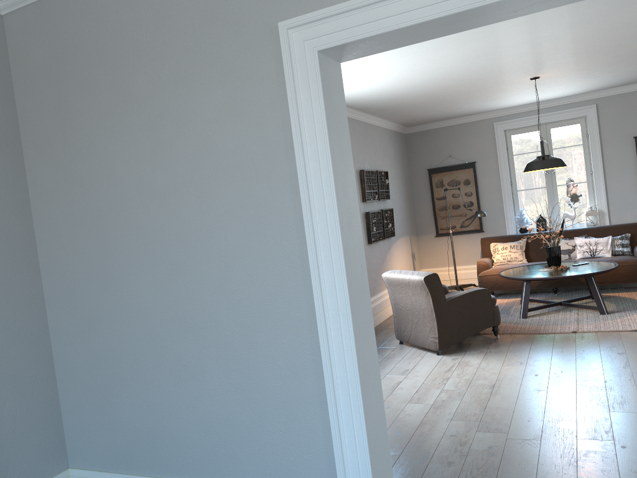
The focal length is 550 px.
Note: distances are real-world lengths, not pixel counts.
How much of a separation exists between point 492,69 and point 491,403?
347 centimetres

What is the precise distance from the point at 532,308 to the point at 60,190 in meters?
5.32

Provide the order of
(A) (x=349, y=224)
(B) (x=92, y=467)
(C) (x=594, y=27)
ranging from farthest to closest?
(C) (x=594, y=27) → (B) (x=92, y=467) → (A) (x=349, y=224)

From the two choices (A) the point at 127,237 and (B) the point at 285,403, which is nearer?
(B) the point at 285,403

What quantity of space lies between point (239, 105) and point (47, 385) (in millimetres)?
1725

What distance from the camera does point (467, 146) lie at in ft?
29.1

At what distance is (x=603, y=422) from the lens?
3.35m

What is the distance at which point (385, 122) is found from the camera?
26.8ft

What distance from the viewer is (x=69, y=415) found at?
2.78 metres

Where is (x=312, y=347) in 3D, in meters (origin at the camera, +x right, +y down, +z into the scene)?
(-0.02, 0.44, 2.17)

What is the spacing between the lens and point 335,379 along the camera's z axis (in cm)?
211

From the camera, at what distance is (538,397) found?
3882 millimetres

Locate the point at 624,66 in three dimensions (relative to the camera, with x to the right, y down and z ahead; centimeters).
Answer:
(360, -198, 647)

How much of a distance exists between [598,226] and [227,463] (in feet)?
22.6

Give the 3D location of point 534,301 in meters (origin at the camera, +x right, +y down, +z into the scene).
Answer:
(2.70, 0.83, 6.89)

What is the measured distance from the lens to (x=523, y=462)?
2.99 m

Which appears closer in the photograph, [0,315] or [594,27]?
[0,315]

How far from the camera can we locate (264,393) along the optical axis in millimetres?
2283

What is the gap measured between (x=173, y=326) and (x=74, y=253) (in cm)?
66

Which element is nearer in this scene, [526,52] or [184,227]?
[184,227]

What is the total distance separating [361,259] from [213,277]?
633 mm

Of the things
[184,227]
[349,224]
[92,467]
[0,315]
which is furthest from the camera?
[92,467]

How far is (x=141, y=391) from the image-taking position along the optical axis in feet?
8.42
